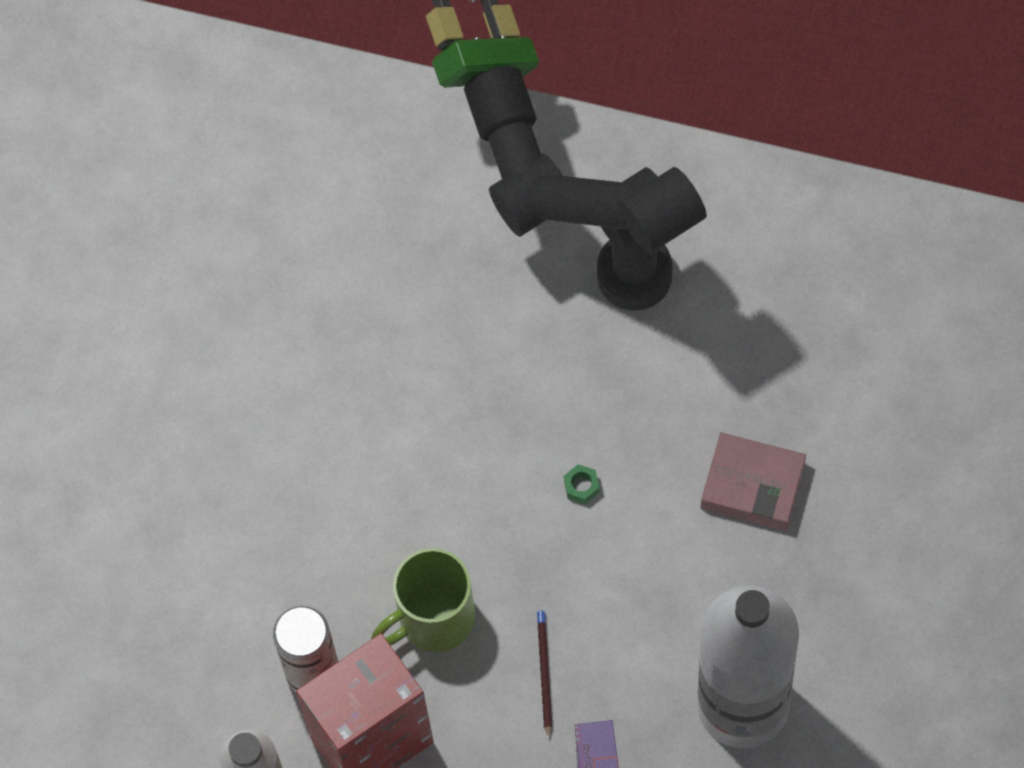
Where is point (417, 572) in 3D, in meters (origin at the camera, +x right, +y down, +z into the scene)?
(-0.091, 0.181, 3.432)

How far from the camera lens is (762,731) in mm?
3360

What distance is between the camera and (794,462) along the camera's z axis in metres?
3.480

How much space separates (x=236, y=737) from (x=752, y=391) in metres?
0.630

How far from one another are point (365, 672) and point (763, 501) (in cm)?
45.5

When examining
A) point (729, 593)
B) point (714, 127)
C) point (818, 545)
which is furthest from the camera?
point (714, 127)

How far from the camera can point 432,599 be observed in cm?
346.6

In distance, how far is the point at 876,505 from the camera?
11.448ft

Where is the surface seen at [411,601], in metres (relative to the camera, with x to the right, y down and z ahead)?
(-0.097, 0.211, 3.466)

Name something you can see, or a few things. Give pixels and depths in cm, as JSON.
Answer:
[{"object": "mug", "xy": [431, 601], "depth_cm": 346.5}]

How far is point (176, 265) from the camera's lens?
3606 millimetres

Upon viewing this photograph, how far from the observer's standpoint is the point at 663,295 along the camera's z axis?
3.565 metres

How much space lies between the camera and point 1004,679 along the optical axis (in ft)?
11.227

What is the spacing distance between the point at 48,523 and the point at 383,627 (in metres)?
0.372

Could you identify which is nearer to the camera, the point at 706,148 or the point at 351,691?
the point at 351,691

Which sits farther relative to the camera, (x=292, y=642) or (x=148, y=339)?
(x=148, y=339)

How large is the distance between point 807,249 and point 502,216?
322mm

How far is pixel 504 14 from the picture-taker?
139.26 inches
